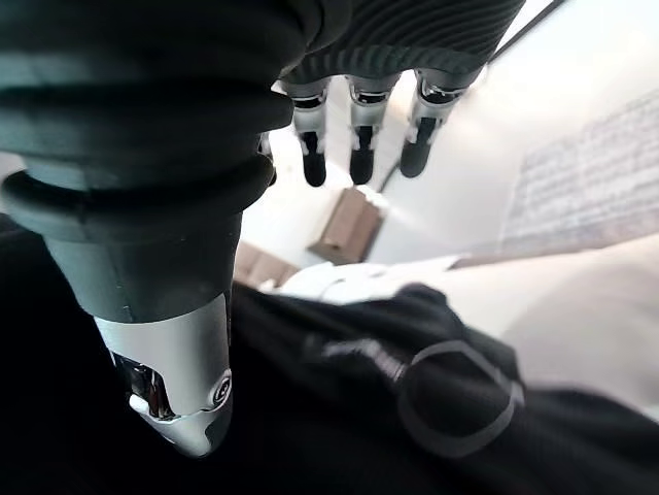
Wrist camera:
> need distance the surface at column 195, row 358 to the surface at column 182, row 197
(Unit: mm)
My estimate is 36 millimetres.
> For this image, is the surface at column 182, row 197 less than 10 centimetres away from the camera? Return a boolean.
true
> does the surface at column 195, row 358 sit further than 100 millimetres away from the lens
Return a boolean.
false
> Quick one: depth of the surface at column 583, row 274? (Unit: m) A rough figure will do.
0.39 metres or so.
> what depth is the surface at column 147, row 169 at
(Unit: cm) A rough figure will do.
The surface at column 147, row 169 sits about 5 centimetres away.
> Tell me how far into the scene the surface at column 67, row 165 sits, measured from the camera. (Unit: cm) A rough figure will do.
Its depth is about 4 centimetres.
